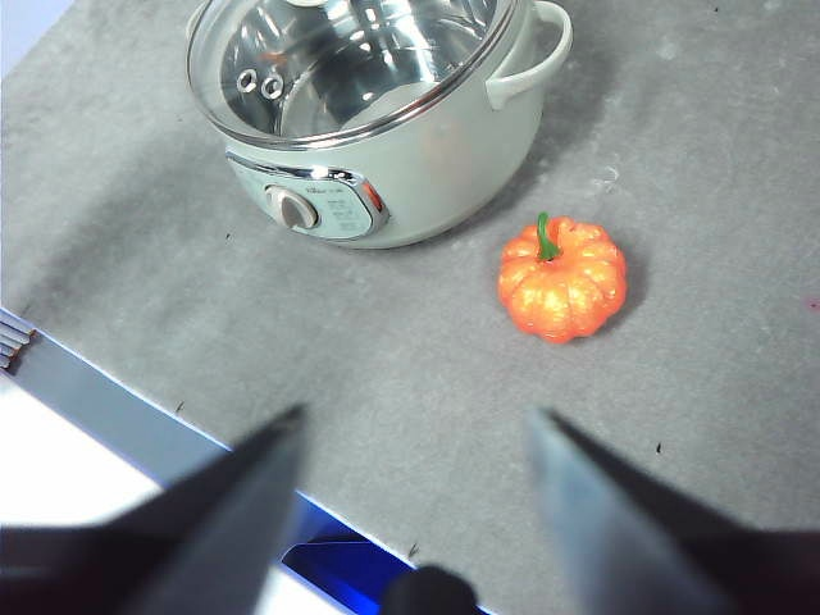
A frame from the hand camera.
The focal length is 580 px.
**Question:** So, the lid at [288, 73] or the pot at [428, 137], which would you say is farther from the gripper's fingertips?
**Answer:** lid

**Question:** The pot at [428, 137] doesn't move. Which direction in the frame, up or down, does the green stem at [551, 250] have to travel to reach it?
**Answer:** up

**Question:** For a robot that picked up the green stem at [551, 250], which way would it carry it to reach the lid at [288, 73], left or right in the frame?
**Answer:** left

